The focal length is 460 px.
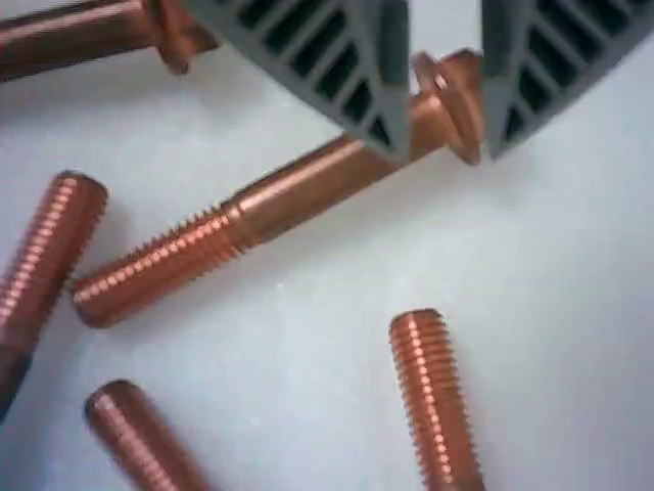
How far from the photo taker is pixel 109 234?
0.145m

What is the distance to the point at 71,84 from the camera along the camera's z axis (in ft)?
0.457

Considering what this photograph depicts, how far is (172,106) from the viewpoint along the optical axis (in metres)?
0.141

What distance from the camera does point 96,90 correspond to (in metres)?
0.140

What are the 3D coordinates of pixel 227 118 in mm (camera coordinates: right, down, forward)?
(-27, -37, 141)

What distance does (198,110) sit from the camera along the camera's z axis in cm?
14.1

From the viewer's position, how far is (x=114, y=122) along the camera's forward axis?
0.466 ft

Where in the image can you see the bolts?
[257,215]

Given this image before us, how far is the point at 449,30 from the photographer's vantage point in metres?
0.141

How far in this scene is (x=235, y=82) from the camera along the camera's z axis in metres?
0.139
